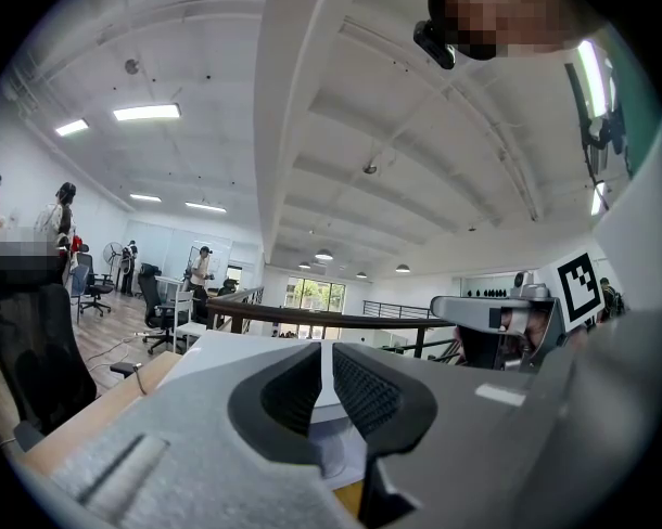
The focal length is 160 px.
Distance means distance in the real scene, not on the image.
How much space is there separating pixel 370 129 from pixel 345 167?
3.292ft

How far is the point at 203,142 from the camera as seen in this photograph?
2167mm

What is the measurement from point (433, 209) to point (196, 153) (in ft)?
17.99

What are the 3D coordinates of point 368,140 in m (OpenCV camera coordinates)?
(0.621, -2.029, 2.273)

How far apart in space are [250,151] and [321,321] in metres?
3.33

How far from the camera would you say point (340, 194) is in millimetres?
3609

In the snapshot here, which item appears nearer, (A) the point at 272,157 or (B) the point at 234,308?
(B) the point at 234,308

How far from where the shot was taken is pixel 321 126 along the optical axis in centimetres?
210.7

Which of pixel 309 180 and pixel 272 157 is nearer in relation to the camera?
pixel 272 157

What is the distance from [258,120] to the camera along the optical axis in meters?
0.82

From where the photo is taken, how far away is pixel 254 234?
4.75 metres

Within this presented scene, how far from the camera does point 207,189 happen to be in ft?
11.43

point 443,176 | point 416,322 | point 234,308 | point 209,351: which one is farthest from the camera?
point 443,176

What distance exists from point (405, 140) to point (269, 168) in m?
2.16

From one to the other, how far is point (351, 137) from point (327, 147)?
475mm

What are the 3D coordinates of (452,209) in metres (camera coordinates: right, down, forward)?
(2.957, -1.339, 3.390)

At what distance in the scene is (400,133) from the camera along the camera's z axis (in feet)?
6.53

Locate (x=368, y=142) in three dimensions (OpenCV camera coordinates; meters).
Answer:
(0.629, -2.021, 2.317)

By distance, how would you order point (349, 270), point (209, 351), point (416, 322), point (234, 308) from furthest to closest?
point (349, 270)
point (416, 322)
point (234, 308)
point (209, 351)

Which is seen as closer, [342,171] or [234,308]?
[234,308]

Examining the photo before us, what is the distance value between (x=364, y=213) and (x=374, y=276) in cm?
237.5

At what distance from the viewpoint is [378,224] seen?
14.577 ft

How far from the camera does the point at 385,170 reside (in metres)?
2.79
